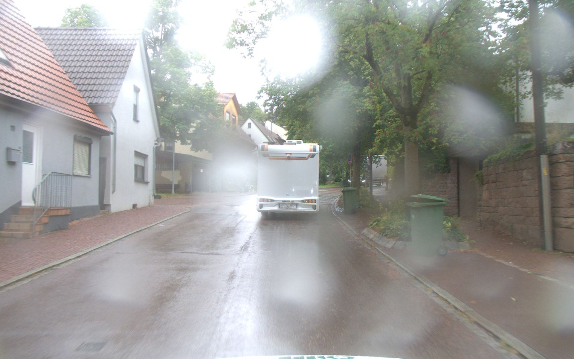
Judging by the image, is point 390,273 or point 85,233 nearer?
point 390,273

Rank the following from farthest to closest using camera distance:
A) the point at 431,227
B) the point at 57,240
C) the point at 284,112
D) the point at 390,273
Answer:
the point at 284,112
the point at 57,240
the point at 431,227
the point at 390,273

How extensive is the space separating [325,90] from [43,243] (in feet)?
46.1

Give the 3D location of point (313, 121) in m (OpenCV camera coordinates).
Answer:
(1.11, -2.68, 24.68)

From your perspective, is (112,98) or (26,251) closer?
(26,251)

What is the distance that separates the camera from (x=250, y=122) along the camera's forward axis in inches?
2655

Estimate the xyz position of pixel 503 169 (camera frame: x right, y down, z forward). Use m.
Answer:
(5.63, -0.18, 12.84)

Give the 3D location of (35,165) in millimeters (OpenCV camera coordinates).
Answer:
(-6670, -284, 12556)

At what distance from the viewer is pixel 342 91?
58.2ft

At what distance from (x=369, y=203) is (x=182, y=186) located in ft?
69.3

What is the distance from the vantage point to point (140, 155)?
20989 millimetres

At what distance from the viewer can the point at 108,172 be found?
17.2 metres

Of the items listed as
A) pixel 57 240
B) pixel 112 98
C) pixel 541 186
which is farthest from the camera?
pixel 112 98

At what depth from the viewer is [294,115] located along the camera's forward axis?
2174 cm

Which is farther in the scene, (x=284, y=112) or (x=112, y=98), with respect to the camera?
(x=284, y=112)

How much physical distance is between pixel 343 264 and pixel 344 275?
898 millimetres

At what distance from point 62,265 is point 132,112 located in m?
12.3

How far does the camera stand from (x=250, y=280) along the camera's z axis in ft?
23.6

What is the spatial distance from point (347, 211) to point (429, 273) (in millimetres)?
12637

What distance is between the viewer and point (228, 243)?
1118 cm

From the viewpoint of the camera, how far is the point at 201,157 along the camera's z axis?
3999 centimetres

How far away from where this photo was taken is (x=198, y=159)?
39670mm

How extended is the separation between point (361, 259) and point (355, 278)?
1.63 metres
